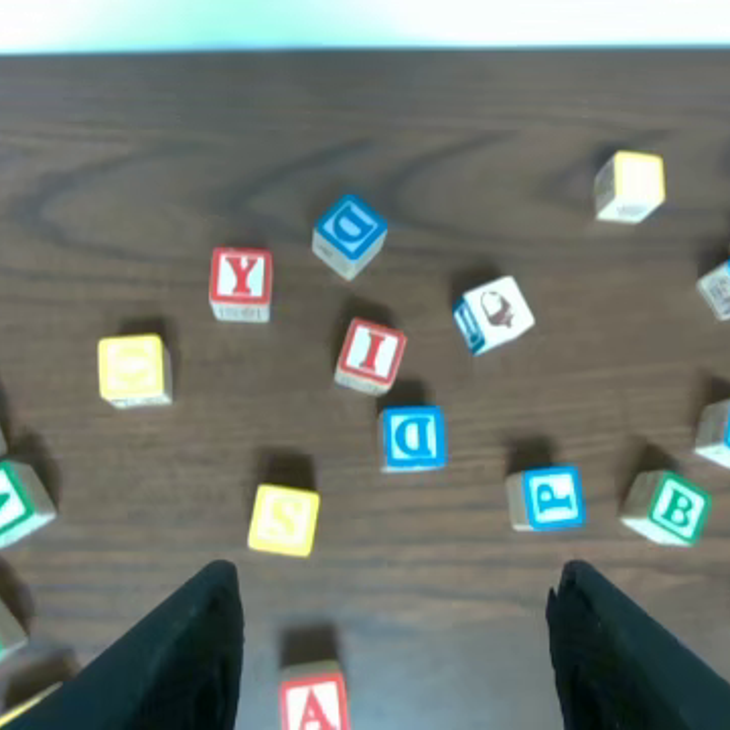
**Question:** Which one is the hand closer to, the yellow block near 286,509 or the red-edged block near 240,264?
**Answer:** In the comparison of the yellow block near 286,509 and the red-edged block near 240,264, the gripper's nearest is the yellow block.

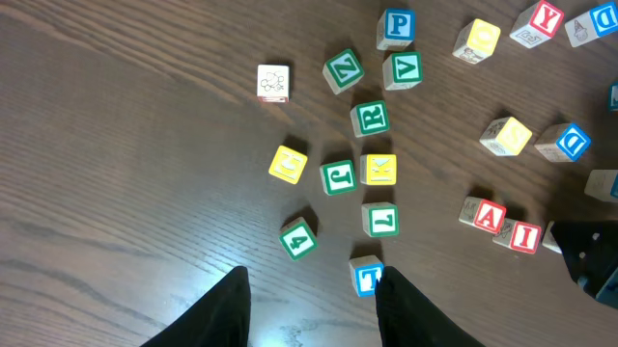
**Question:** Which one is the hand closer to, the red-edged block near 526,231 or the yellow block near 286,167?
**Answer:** In the comparison of the red-edged block near 526,231 and the yellow block near 286,167, the gripper's nearest is the yellow block.

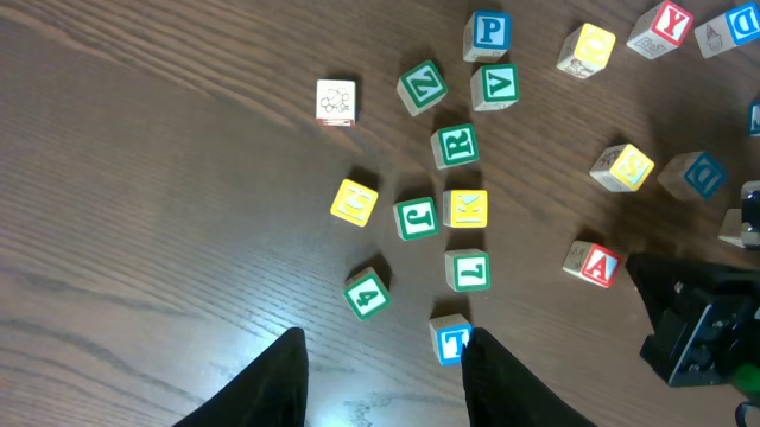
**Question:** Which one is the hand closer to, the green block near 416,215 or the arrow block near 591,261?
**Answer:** In the comparison of the green block near 416,215 and the arrow block near 591,261, the gripper's nearest is the green block.

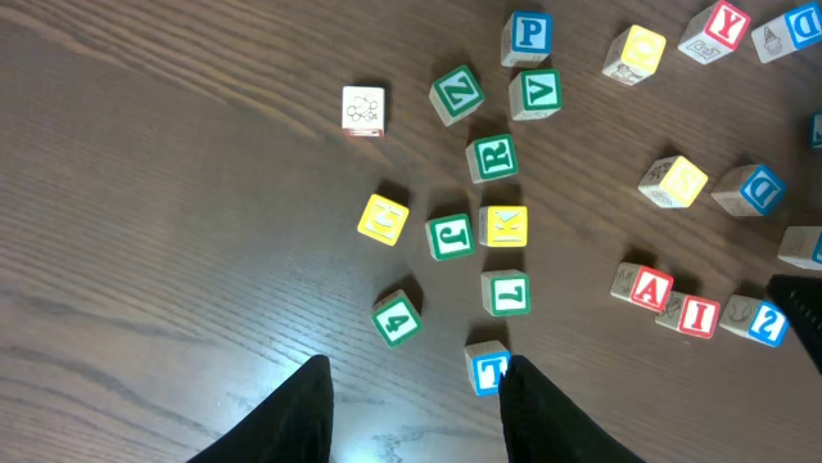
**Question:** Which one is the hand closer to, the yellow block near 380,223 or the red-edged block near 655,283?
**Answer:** In the comparison of the yellow block near 380,223 and the red-edged block near 655,283, the gripper's nearest is the yellow block.

